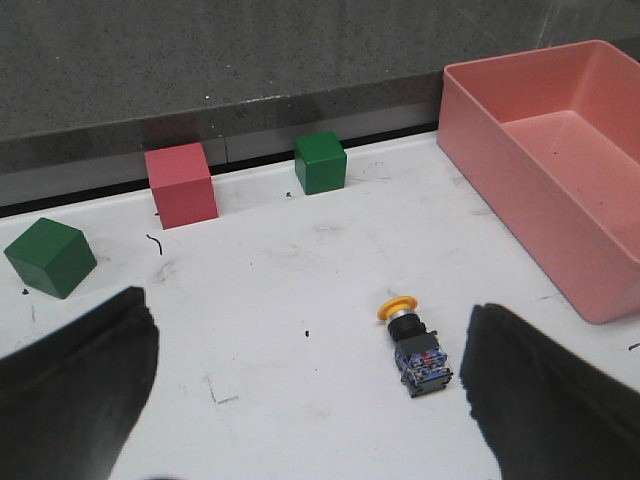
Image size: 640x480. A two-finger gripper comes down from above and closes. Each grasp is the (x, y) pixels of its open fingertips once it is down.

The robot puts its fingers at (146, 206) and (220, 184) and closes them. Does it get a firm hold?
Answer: Yes

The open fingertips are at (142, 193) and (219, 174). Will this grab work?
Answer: Yes

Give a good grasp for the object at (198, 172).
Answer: [[143, 194], [220, 178]]

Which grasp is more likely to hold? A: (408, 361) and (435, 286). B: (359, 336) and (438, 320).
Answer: B

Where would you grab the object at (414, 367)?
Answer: [[380, 358], [443, 341]]

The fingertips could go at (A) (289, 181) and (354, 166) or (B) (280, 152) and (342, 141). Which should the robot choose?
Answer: A

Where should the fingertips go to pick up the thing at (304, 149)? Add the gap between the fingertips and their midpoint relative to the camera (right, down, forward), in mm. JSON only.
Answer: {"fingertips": [[285, 171], [356, 169]], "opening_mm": 84, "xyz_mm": [0, -55, 569]}

